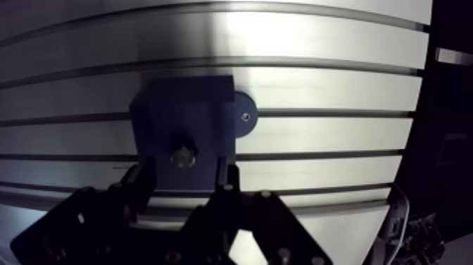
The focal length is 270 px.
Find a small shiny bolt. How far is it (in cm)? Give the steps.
Position in the image: (183, 157)
Edge pixels: (171, 157), (195, 157)
Size in pixels = 195 - 171 = 24 px
Physical size ≈ 1.7 cm
Distance = focal length × physical size / size in pixels = 270 × 1.7 / 24 = 19.1 cm
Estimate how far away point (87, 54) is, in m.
0.223
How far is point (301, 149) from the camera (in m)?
0.278
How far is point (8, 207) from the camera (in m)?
0.305
